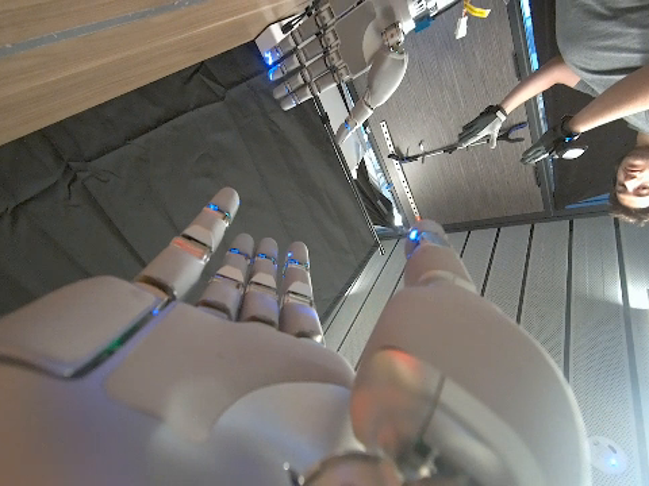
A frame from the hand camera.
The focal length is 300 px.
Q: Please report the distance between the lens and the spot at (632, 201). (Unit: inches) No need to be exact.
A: It's 48 in away.
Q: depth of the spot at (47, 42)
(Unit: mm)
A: The camera is 308 mm from the spot at (47, 42).
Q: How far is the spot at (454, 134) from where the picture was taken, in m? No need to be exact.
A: Roughly 1.97 m from the viewpoint.
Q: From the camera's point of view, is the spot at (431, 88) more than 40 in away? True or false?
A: true
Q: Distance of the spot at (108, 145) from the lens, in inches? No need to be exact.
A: It's 25 in away.
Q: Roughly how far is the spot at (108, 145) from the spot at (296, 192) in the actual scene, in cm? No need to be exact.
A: approx 53 cm
